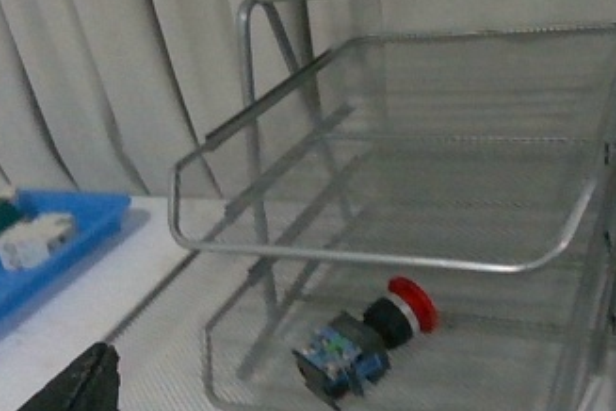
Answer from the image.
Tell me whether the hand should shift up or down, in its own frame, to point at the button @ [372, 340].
Down.
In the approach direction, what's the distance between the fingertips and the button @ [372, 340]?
12.3 inches.
